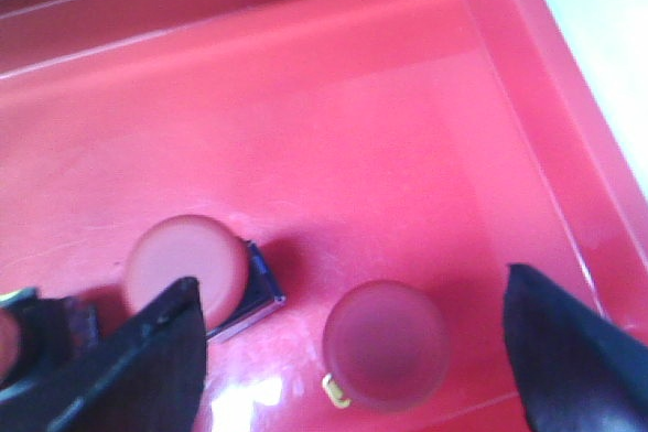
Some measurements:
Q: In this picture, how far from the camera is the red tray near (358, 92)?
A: 26.9 centimetres.
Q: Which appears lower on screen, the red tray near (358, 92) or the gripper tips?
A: The gripper tips.
